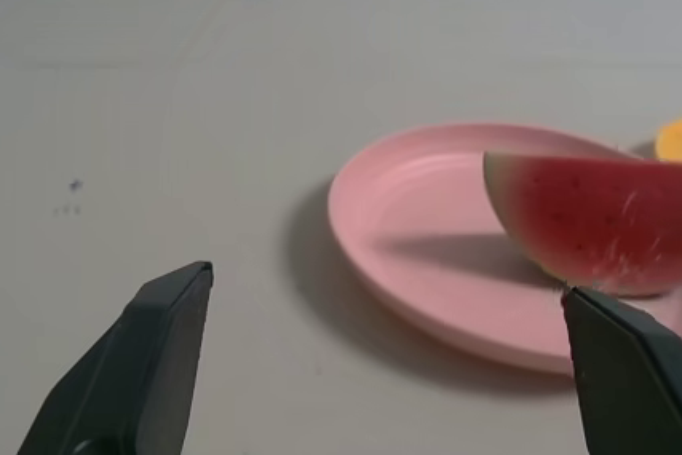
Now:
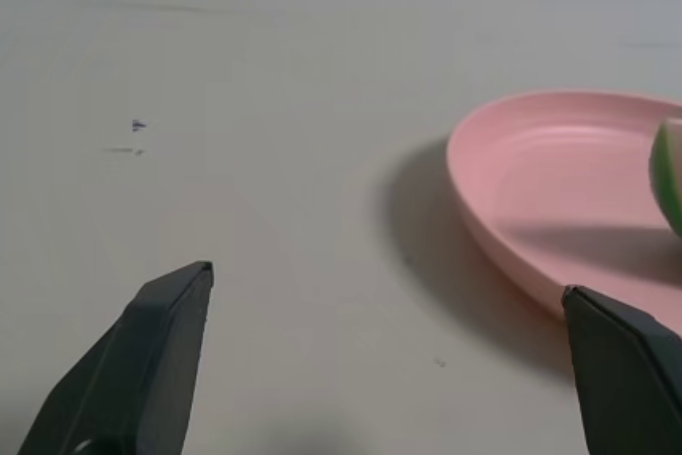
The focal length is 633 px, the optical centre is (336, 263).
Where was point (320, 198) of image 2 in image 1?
[227, 242]
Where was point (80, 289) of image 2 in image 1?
[31, 340]
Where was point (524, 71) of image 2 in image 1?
[410, 104]
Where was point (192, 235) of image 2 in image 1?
[121, 284]
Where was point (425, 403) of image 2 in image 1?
[303, 403]
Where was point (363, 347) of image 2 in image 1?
[257, 364]
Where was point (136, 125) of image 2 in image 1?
[74, 186]
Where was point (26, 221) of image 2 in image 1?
out of view
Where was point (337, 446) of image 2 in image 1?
[234, 443]
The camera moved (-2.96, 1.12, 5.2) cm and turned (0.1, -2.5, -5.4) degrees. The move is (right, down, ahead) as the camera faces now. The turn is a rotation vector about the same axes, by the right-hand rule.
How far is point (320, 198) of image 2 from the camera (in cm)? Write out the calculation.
Match in image 1: (227, 242)
Lens distortion: small
Without the rotation = (227, 242) rotated by (-0.1, 2.5, 5.4) degrees = (258, 234)
Shift in x = 258 - 320 = -62 px
Pixels from centre = 258 - 336 = -78 px
Depth = (focal length × move right - pixels from centre × move ahead) / shift = (633 × (-2.96) - (-78) × 5.2) / (-62) = (-1873.68 - (-405.6)) / (-62) = -1468.08 / (-62) = 23.7 cm
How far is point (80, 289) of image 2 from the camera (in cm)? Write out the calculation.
Match in image 1: (31, 340)
Lens distortion: small
Without the rotation = (31, 340) rotated by (-0.1, 2.5, 5.4) degrees = (58, 312)
Shift in y = 312 - 289 = 23 px
Pixels from centre = 312 - 263 = 49 px
Depth = (focal length × move down - pixels from centre × move ahead) / shift = (633 × 1.12 - 49 × 5.2) / 23 = (708.96 - 254.8) / 23 = 454.16 / 23 = 19.7 cm
